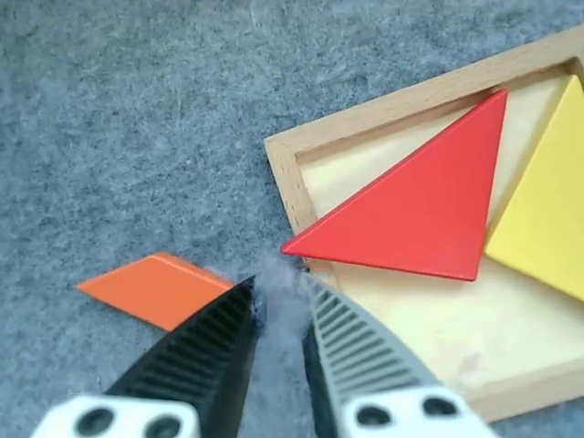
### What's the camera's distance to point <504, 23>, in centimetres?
14.9 centimetres.

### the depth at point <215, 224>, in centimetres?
15.9 centimetres.

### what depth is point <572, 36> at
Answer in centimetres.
13.9 centimetres.

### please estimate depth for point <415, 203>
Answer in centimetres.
14.1 centimetres.

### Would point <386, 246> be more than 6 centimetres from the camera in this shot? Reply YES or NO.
YES.

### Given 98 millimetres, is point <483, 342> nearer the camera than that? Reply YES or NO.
NO.

